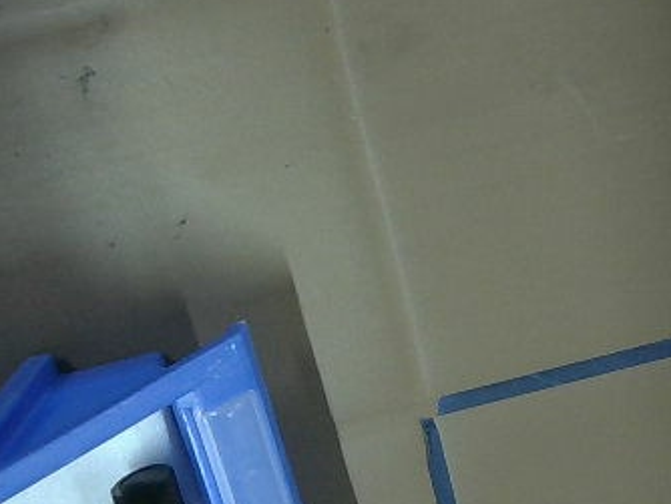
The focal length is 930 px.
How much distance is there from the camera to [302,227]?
466mm

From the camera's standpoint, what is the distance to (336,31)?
1.436 feet

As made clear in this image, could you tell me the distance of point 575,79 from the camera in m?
0.44

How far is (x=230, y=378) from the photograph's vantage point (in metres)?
0.43

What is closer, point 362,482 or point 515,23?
point 515,23

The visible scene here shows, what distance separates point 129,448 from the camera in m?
0.49

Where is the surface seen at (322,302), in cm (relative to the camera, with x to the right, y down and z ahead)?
(-0.6, 2.5, 47.7)

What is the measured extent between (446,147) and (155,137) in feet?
0.47

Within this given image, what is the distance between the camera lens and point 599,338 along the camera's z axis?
48.3cm

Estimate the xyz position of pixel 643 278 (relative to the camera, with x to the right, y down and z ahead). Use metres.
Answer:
(0.159, 0.014, 0.474)

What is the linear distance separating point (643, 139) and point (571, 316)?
0.322 ft

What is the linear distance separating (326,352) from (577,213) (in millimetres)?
146

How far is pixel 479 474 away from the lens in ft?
1.66

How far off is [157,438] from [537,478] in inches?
7.91

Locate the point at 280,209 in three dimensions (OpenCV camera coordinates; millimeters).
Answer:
(-27, -21, 463)

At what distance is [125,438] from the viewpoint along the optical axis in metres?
0.49

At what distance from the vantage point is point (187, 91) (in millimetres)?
446

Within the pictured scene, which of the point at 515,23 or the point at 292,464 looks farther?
the point at 292,464

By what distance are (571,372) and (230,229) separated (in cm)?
19.2
